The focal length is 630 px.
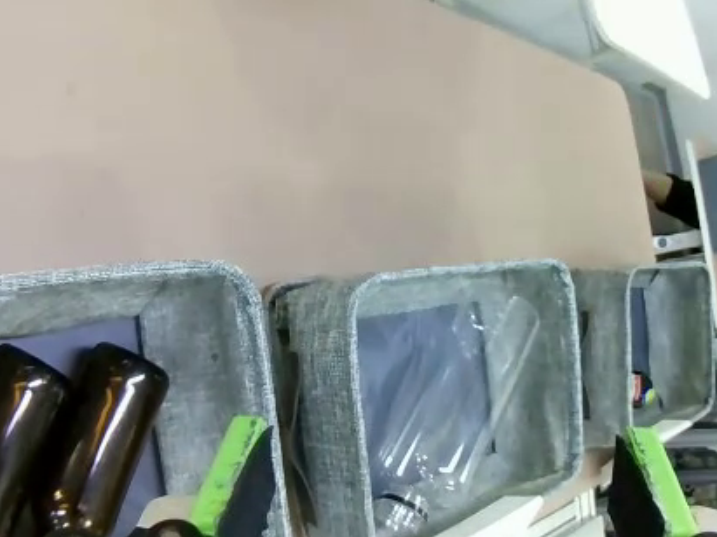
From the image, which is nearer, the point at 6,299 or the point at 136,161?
the point at 6,299

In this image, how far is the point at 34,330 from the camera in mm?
359

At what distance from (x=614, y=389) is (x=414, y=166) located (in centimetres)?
33.6

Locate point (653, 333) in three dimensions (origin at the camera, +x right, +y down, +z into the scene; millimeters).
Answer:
(439, 97, 870)

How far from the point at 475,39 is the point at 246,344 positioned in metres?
0.53

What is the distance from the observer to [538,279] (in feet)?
1.94

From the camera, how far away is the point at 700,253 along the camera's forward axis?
1.71 meters

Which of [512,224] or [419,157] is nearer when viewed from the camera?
[419,157]

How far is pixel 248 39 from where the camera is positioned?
51.8 cm

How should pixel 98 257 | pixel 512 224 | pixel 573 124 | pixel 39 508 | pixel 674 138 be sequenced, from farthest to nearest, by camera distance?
1. pixel 674 138
2. pixel 573 124
3. pixel 512 224
4. pixel 98 257
5. pixel 39 508

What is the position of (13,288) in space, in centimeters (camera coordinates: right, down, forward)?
(-15.9, 0.8, 26.1)

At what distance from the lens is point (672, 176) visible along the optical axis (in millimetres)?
2574

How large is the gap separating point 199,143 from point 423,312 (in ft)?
0.83

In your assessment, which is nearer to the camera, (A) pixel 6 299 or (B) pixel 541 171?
(A) pixel 6 299

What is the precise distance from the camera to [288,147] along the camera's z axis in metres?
0.53

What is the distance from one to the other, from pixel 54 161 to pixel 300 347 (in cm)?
21.8

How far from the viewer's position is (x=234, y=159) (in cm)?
49.3

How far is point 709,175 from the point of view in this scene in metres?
1.61

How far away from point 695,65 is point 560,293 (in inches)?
43.35

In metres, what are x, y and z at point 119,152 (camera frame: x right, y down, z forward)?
(-0.173, -0.084, 0.432)

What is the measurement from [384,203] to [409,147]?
7.4 centimetres

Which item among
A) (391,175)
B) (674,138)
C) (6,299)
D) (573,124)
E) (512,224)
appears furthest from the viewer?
(674,138)

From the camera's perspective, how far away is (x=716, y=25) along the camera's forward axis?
248.7cm
